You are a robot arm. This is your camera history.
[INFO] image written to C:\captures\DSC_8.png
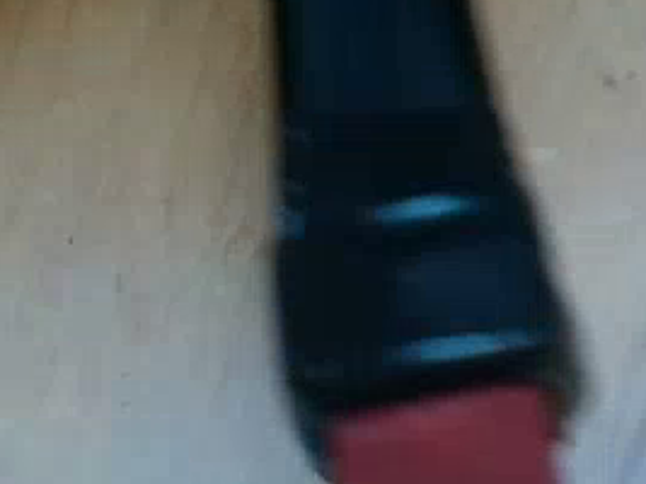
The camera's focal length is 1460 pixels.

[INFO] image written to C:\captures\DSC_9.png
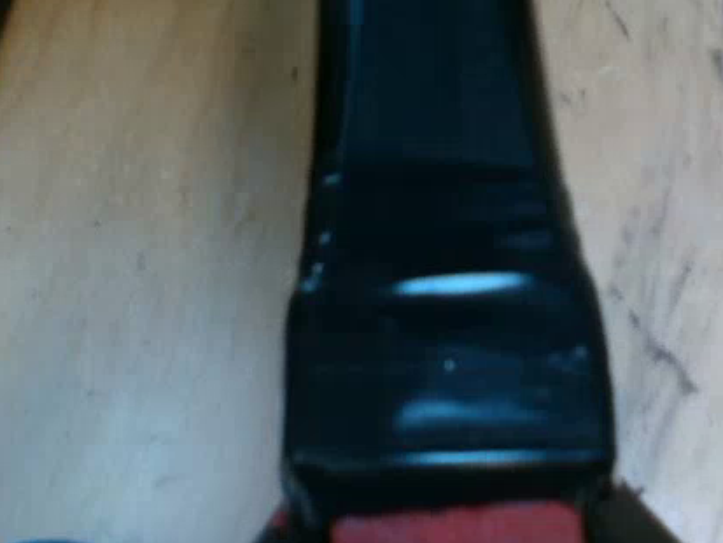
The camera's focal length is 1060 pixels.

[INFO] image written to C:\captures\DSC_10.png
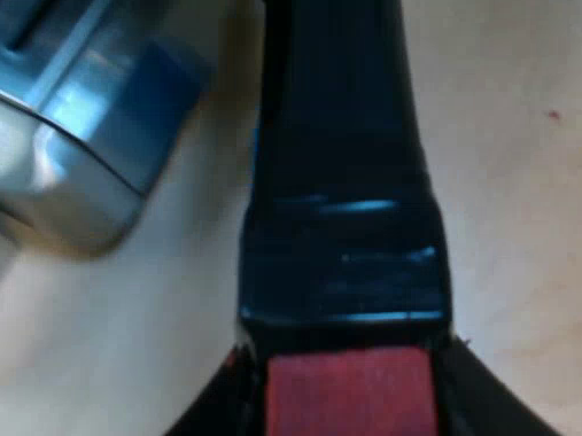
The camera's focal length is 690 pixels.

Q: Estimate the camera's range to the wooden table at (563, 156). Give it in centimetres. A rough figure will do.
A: 25 centimetres
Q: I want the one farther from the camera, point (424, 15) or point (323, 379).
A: Point (424, 15)
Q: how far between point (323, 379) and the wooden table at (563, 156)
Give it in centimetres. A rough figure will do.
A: 20 centimetres
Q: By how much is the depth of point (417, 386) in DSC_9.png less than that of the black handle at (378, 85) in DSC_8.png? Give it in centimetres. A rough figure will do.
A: 5 centimetres
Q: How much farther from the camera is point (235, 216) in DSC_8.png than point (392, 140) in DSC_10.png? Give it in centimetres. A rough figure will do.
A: 22 centimetres
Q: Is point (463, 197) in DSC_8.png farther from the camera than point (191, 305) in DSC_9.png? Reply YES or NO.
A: NO
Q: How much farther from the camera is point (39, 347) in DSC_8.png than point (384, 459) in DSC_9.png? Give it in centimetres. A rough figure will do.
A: 22 centimetres
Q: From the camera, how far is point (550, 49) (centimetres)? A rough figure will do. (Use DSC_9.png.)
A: 27 centimetres
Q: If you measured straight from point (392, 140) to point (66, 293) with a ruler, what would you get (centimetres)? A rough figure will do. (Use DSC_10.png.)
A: 17 centimetres
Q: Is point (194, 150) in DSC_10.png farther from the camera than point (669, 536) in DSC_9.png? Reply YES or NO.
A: YES
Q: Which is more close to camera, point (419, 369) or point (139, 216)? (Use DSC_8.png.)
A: Point (419, 369)
